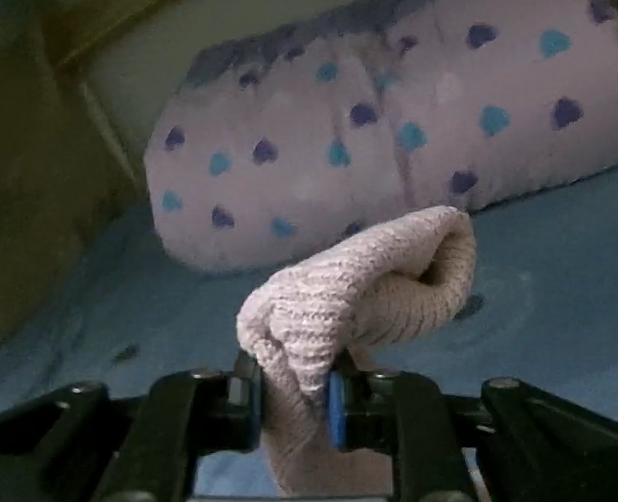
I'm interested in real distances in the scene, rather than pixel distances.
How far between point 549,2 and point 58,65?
138.0cm

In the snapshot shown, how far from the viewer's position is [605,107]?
0.643 m

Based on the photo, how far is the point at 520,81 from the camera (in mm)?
669

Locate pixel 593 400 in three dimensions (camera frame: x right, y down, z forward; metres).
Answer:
(0.238, 0.127, 0.397)

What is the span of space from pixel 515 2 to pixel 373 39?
257mm

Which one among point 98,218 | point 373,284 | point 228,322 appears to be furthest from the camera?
point 98,218

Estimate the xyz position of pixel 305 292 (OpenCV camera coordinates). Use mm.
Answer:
(-1, 9, 118)

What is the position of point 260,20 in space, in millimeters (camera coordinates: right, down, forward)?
(-125, -610, 1342)

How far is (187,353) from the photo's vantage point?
2.742ft

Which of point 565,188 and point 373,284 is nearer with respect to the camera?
point 373,284

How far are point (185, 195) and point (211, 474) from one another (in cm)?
52.9

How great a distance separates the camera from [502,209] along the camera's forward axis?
0.802m

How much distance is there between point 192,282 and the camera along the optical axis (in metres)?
1.126

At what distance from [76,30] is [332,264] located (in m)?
1.681

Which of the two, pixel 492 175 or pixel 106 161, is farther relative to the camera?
pixel 106 161

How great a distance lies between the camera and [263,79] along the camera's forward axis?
90.7 cm

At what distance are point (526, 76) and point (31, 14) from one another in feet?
4.676

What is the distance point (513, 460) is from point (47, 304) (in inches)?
56.39

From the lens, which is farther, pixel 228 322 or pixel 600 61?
pixel 228 322

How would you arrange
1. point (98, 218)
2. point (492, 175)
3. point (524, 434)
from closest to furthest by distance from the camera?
point (524, 434) → point (492, 175) → point (98, 218)

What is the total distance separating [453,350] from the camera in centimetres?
57.7

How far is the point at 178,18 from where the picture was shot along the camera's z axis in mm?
1401

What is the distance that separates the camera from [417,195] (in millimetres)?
794
